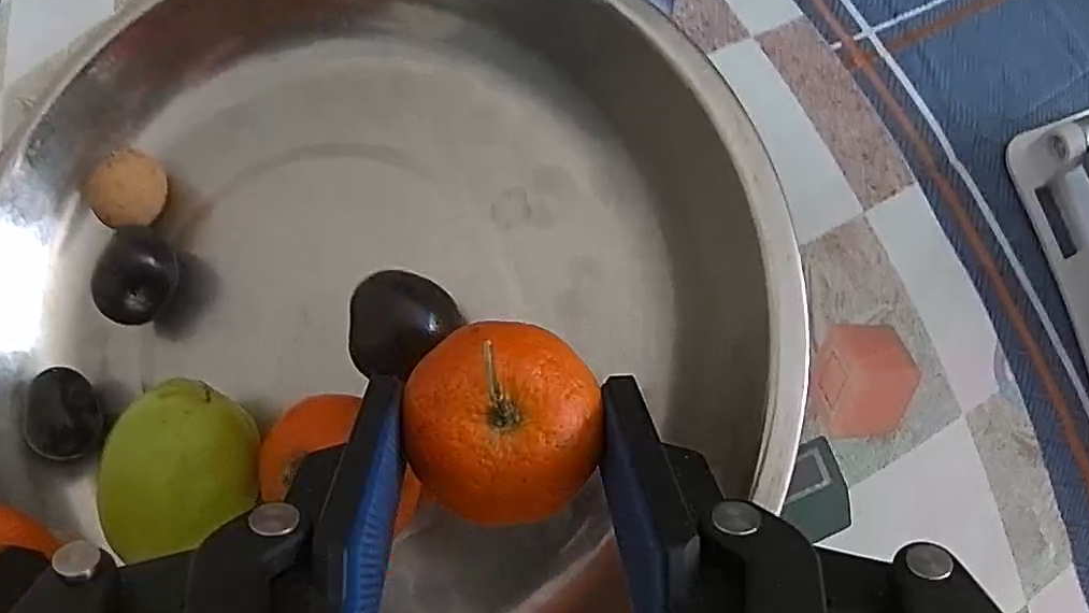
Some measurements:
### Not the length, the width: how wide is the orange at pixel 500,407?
3.4 cm

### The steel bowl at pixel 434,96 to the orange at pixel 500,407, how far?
10.8 cm

